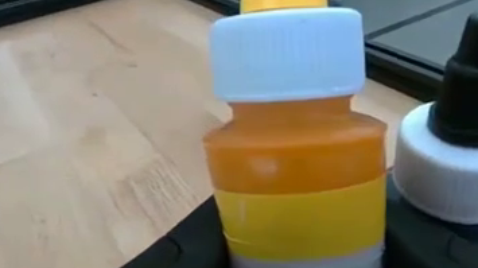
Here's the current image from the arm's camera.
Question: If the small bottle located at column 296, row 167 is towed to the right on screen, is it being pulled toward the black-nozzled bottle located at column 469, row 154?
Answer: Yes

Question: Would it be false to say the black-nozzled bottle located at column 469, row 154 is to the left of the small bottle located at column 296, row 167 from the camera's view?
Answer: Yes

